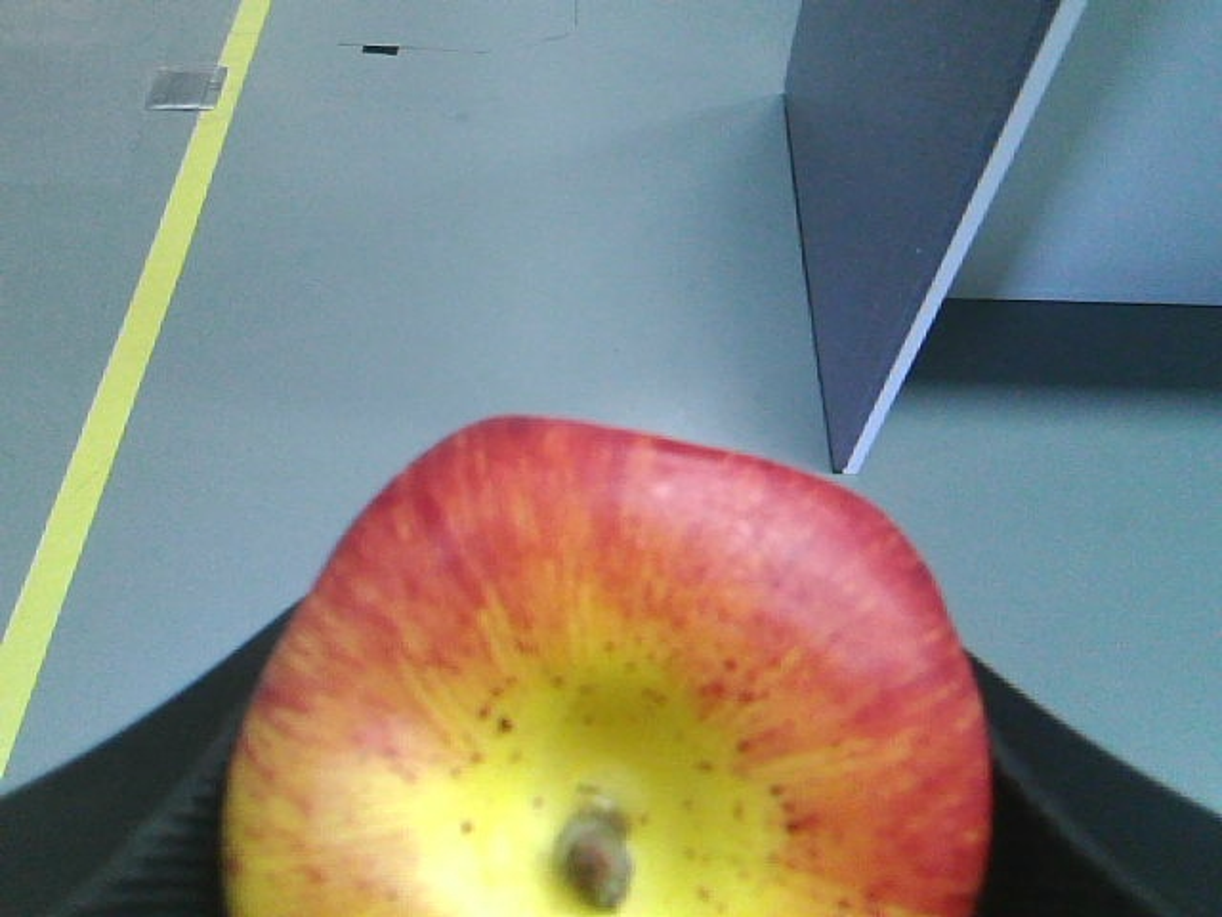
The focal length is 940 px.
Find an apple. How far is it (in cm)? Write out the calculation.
Pixel: (600, 669)
Opposite edges: (268, 666), (969, 666)
Size in the image = 969 - 268 = 701 px
True size ≈ 6.6 cm
Depth = focal length × true size / size in the image = 940 × 6.6 / 701 = 8.9 cm
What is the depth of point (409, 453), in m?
1.25
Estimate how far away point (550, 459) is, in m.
0.09
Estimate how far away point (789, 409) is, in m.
1.31
